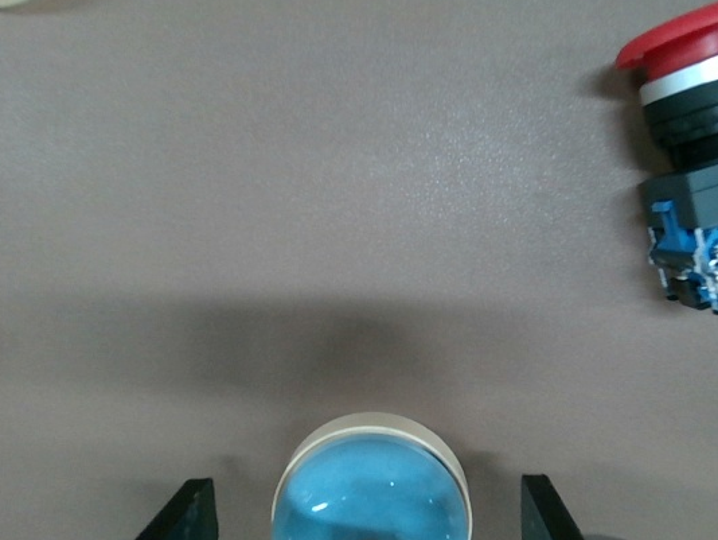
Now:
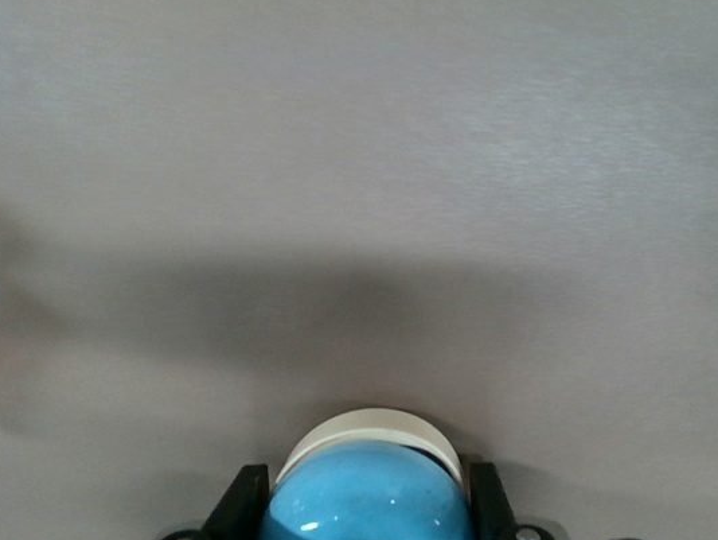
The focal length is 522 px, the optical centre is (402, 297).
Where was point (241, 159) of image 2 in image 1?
[128, 175]
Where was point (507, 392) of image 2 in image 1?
[383, 366]
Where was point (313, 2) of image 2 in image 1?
[181, 34]
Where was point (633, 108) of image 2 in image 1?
[465, 106]
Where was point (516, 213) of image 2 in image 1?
[374, 205]
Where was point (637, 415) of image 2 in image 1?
[502, 377]
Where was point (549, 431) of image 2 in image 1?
[424, 399]
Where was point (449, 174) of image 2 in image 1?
[312, 175]
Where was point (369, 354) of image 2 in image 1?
[256, 342]
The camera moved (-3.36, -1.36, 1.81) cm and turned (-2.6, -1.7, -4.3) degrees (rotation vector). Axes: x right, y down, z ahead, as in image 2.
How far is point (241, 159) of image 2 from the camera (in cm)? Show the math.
Match in image 1: (128, 175)
Lens distortion: small
With the camera's turn undone = (128, 175) rotated by (2.6, 1.7, 4.3) degrees = (155, 132)
Parallax in x = 155 - 241 = -86 px
Pixels from centre = 155 - 402 = -247 px
Depth = (focal length × move right - pixels from centre × move ahead) / parallax = (522 × (-3.36) - (-247) × 1.81) / (-86) = (-1753.92 - (-447.07)) / (-86) = -1306.85 / (-86) = 15.2 cm
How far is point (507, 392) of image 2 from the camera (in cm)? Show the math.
Match in image 1: (383, 366)
Lens distortion: small
With the camera's turn undone = (383, 366) rotated by (2.6, 1.7, 4.3) degrees = (394, 341)
Parallax in x = 394 - 507 = -113 px
Pixels from centre = 394 - 402 = -8 px
Depth = (focal length × move right - pixels from centre × move ahead) / parallax = (522 × (-3.36) - (-8) × 1.81) / (-113) = (-1753.92 - (-14.48)) / (-113) = -1739.44 / (-113) = 15.4 cm
